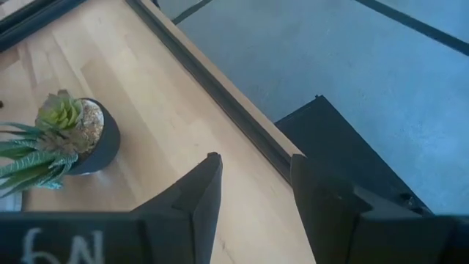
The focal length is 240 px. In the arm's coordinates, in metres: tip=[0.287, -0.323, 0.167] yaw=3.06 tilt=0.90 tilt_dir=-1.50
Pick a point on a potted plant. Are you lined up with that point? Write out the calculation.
Potted plant: at (61, 147)
Where the gripper would land, going straight down: (273, 227)
Offset right in the image ≈ -0.214 m
Offset up in the image ≈ 0.071 m
Image right, in the arm's axes = (cos(yaw), sin(yaw)) = (cos(3.06), sin(3.06)) = (-0.997, 0.082)
Image up, in the arm's axes = (-sin(yaw), cos(yaw)) = (-0.082, -0.997)
Move = offset right × image right + offset up × image up = -0.214 × (-0.997, 0.082) + 0.071 × (-0.082, -0.997) = (0.208, -0.088) m
Target = tip + move = (0.287, -0.323) + (0.208, -0.088) = (0.495, -0.411) m
Length of the move = √(0.208² + (-0.088)²) = 0.226 m
Lined up (within 0.02 m)? 0.226 ≥ 0.02, so no
